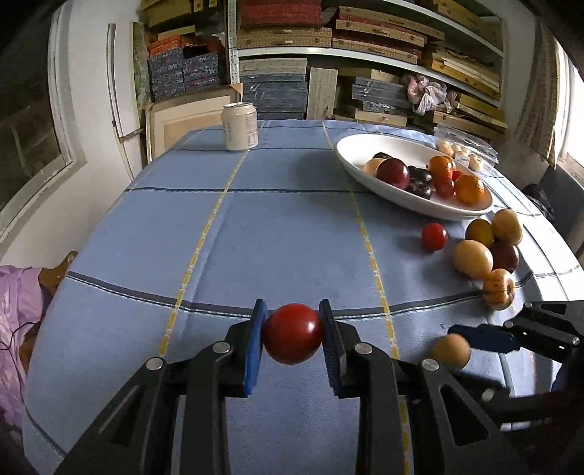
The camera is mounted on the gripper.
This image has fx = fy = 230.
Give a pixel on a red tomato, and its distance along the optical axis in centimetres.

(292, 333), 9.5cm

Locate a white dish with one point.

(365, 145)

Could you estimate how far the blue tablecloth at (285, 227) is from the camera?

Around 21.9cm.

